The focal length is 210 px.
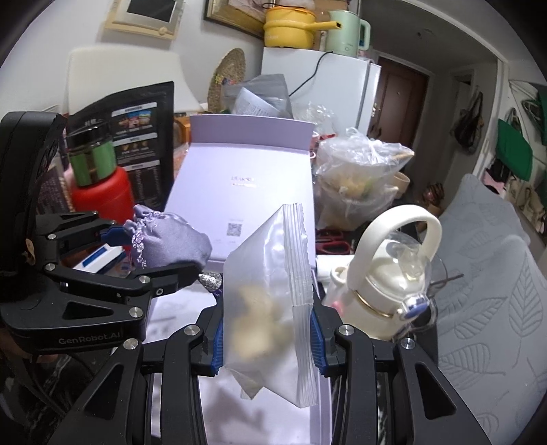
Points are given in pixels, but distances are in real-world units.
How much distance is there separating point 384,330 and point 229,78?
0.670 meters

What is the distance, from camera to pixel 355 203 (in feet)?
1.212

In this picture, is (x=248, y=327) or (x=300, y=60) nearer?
(x=248, y=327)

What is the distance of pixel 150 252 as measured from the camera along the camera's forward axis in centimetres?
12.6

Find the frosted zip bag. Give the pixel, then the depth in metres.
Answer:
[267,291], 0.084 metres

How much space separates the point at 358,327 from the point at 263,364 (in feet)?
0.407

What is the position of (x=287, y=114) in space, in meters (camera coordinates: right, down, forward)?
(0.043, -0.283, 0.444)

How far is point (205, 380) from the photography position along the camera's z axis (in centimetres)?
19.1

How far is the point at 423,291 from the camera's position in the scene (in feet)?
0.458

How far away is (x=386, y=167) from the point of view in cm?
31.5

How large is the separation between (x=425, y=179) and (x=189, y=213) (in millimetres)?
3114

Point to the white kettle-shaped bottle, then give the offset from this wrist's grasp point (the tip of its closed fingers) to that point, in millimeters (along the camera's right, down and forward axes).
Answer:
(386,274), offset (95, -4, 21)

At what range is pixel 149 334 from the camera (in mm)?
220

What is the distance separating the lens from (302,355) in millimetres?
84

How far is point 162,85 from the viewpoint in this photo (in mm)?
248

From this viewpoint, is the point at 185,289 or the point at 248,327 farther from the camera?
the point at 185,289

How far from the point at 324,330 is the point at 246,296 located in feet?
0.121

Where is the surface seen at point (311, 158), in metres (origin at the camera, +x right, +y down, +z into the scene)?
(0.077, -0.137, 0.361)

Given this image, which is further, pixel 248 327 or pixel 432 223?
pixel 432 223
